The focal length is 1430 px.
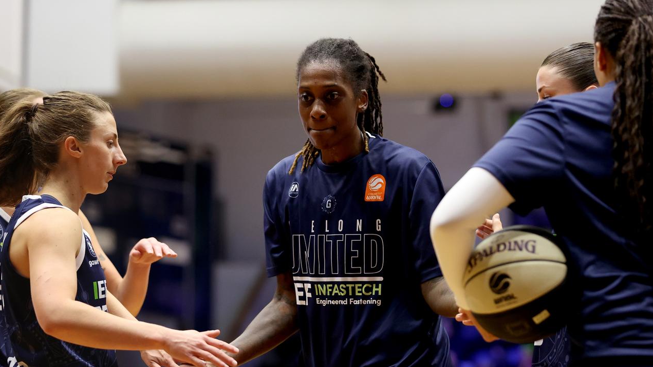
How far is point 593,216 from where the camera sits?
3.24 metres

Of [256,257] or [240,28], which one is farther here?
[256,257]

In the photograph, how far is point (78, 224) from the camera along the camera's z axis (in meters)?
4.35

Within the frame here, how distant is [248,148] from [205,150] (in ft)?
12.7

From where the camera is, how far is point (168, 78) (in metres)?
12.5

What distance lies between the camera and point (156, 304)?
17046mm

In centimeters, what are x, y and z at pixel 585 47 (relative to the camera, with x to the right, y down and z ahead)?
(89, -47, 493)

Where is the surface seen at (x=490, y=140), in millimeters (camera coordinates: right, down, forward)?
(2473, -641, 21517)

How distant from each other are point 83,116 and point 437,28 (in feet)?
24.1

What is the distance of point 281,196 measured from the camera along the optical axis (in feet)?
16.9

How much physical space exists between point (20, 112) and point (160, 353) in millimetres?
1054

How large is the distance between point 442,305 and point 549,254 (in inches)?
43.5

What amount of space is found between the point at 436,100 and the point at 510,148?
17.7 metres

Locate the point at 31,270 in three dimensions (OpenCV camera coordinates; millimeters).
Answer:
(-844, 250, 4093)

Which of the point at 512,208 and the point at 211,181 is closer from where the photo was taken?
the point at 512,208

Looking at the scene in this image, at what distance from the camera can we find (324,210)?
4.89 m

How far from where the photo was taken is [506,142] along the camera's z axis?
3.28 metres

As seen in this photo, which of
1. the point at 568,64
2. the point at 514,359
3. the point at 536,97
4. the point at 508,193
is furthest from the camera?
the point at 536,97

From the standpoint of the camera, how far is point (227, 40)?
39.4 ft

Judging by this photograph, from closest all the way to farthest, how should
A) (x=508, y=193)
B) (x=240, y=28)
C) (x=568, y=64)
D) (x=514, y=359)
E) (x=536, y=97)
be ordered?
1. (x=508, y=193)
2. (x=568, y=64)
3. (x=240, y=28)
4. (x=514, y=359)
5. (x=536, y=97)

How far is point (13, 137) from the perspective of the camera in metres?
4.77

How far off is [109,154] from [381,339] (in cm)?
110

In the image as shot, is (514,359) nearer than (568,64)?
No
